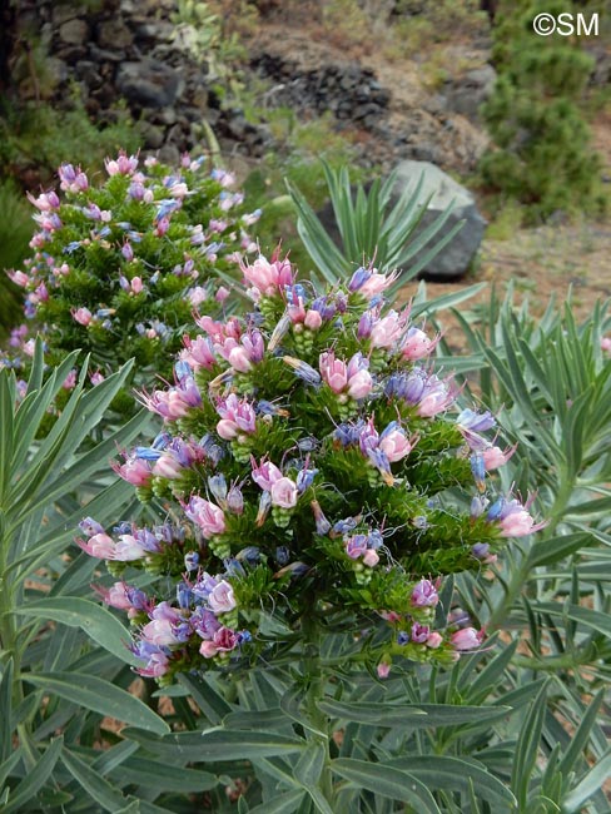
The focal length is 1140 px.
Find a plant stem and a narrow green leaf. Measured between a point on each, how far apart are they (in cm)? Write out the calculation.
Plant stem: at (317, 695), depth: about 57.3 cm
Narrow green leaf: at (413, 715), depth: about 55.1 cm
Offset in the image plane: about 4.7 cm
Depth offset = 57.3 - 55.1 = 2.2 cm
Total distance = sqrt(offset in the image plane^2 + depth offset^2) = sqrt(4.7^2 + 2.2^2) = 5.2 cm
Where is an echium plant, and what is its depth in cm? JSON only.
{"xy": [304, 489], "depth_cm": 52.3}
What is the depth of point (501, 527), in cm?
54.5
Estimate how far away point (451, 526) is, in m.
0.542
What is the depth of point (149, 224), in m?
0.850
